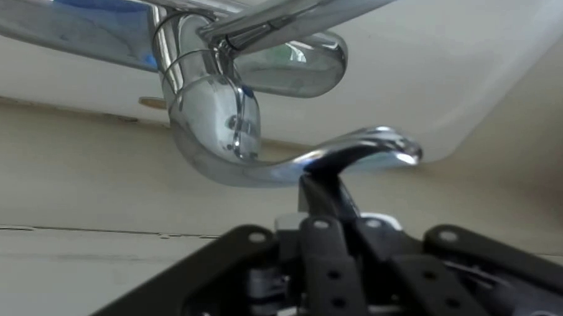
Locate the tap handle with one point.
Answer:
(367, 146)

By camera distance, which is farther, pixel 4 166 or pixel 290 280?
pixel 4 166

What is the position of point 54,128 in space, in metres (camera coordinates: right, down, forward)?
(-0.161, -0.021, 0.311)

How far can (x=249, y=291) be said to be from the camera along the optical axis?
121 millimetres

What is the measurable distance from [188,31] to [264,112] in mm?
126

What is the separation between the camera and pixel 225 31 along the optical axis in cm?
24.9

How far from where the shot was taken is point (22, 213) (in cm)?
27.5

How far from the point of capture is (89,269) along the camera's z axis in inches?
10.93

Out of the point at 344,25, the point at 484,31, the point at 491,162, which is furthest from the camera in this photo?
the point at 491,162

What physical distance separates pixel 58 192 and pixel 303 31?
0.632 feet

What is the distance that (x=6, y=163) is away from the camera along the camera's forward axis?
0.930 ft

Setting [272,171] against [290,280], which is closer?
[290,280]

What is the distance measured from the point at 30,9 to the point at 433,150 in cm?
37.0

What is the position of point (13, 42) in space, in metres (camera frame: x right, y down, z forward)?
(-0.165, -0.072, 0.267)

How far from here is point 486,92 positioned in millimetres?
429

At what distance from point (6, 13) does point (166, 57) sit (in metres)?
0.095

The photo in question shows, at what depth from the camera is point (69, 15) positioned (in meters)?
0.259

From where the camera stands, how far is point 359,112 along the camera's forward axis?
15.88 inches
